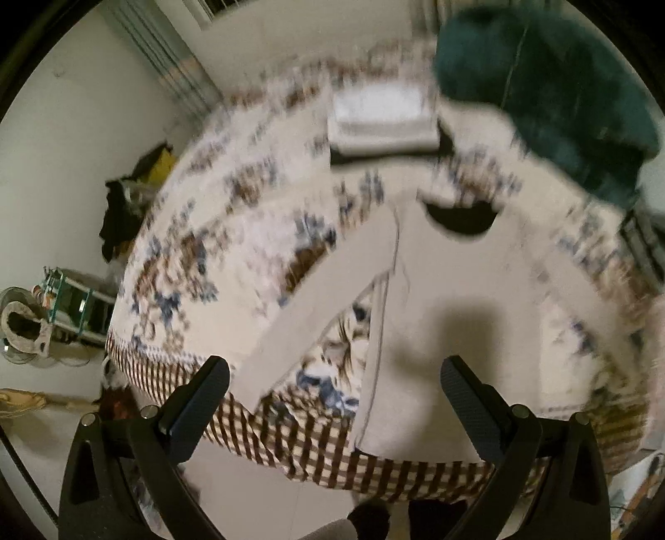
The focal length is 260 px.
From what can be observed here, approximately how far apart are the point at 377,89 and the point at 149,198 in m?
1.509

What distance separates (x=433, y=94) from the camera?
0.575 m

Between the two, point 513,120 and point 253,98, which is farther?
point 253,98

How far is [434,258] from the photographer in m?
0.427

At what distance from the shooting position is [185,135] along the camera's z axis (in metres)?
1.671

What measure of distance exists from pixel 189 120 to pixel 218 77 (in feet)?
1.615

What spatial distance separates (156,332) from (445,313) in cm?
68.2

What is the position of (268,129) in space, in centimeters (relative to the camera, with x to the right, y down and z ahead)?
(-21.3, -49.8, 70.8)

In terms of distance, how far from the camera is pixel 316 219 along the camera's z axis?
519mm

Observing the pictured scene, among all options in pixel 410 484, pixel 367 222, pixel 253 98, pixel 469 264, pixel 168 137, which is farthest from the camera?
pixel 168 137

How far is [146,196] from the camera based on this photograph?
48.25 inches

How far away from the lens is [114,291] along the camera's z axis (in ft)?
3.714

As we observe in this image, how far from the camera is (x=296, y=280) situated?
0.481 m

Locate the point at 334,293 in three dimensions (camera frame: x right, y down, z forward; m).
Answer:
(0.001, 0.019, 0.452)

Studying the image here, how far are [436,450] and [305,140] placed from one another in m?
0.768

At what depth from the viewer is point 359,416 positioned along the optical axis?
37.3 centimetres

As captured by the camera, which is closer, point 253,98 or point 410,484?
point 410,484

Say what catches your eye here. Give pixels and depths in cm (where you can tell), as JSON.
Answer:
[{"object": "patterned bedspread", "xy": [215, 266], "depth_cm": 55.4}, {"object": "dark green garment", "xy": [553, 91]}, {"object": "folded white garment", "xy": [382, 120], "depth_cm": 43.8}]
